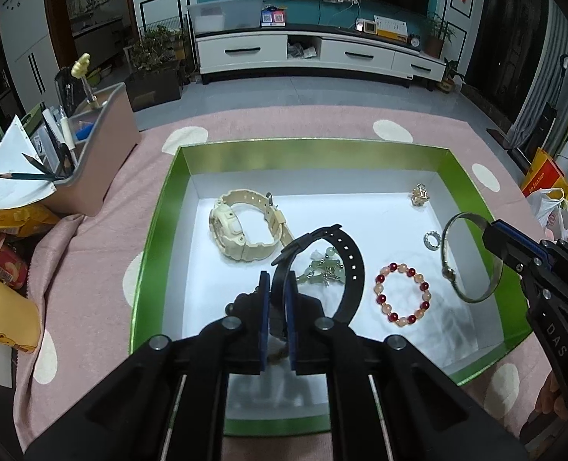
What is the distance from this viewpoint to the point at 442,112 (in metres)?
1.37

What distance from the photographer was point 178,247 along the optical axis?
0.18m

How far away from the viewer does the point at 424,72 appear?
4.592ft

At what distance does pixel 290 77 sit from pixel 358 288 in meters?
1.74

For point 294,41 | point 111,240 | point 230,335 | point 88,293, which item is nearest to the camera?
point 230,335

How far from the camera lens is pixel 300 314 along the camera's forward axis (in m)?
0.08

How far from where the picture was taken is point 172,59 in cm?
120.5

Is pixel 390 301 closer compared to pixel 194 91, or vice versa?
pixel 390 301

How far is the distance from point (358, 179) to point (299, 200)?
0.216ft

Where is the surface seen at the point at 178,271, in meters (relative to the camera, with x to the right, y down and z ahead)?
(-0.084, 0.034, 0.173)

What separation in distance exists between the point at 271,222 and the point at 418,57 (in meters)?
2.06

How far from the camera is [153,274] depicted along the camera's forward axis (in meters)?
0.13

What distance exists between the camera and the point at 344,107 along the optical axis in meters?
0.36

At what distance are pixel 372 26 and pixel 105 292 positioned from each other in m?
2.20

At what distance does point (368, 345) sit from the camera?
0.223ft

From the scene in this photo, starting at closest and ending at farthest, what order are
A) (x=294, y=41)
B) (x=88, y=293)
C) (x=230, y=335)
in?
(x=230, y=335) < (x=88, y=293) < (x=294, y=41)

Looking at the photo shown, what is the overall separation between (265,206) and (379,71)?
185.6 cm

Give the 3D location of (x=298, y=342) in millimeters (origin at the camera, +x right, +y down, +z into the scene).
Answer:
(5, 36, 69)

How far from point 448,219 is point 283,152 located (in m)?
0.19

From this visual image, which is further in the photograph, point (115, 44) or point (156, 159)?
point (115, 44)

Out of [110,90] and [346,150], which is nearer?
[346,150]

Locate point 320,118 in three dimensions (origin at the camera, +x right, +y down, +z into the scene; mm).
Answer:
(58, -171, 328)

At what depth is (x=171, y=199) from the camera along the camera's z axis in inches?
6.55
